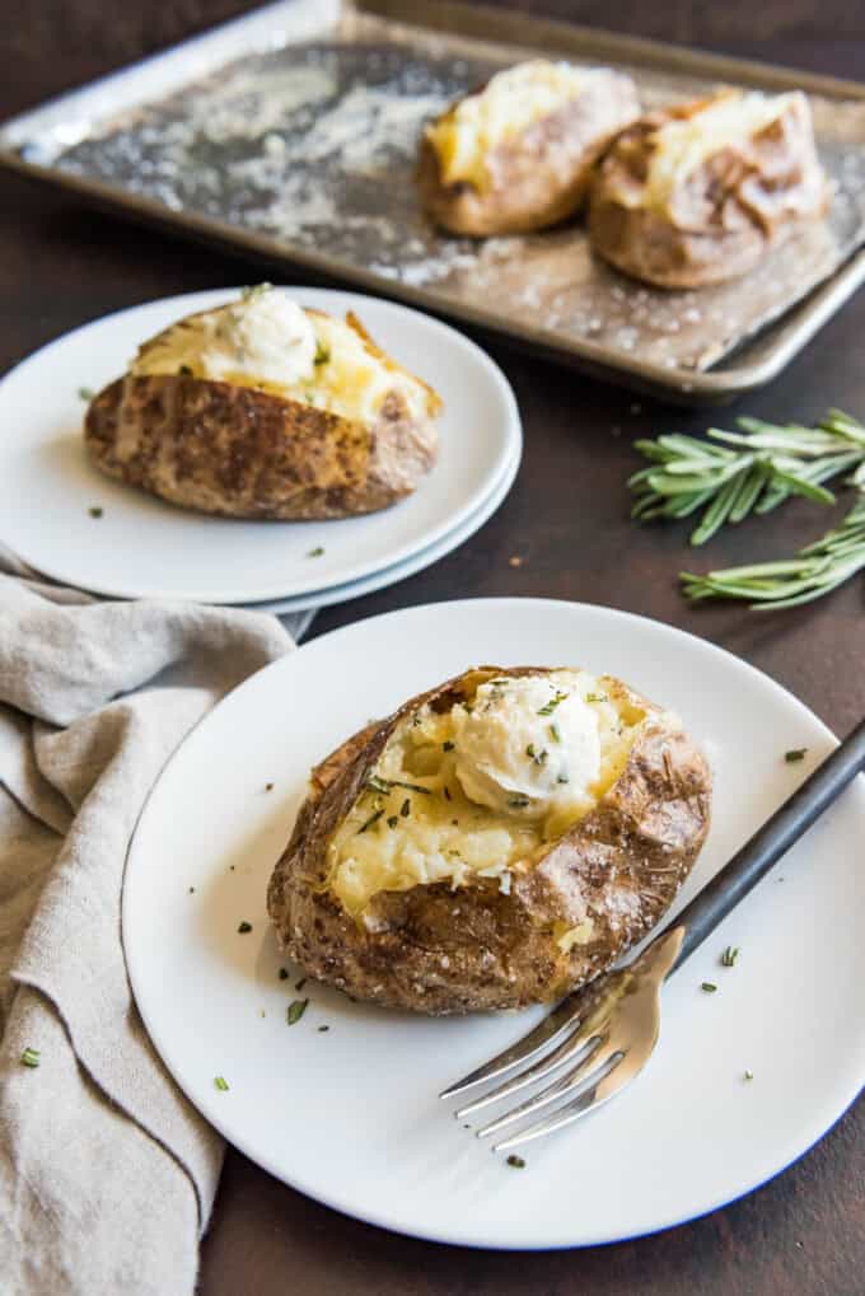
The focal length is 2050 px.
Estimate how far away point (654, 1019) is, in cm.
51.0
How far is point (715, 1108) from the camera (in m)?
0.503
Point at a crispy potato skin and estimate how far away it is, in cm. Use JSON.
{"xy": [481, 916], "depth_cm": 51.4}
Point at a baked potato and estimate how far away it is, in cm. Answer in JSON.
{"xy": [489, 841], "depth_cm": 52.5}
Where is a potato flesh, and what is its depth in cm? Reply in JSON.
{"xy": [453, 819], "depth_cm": 53.0}
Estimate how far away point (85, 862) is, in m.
0.568
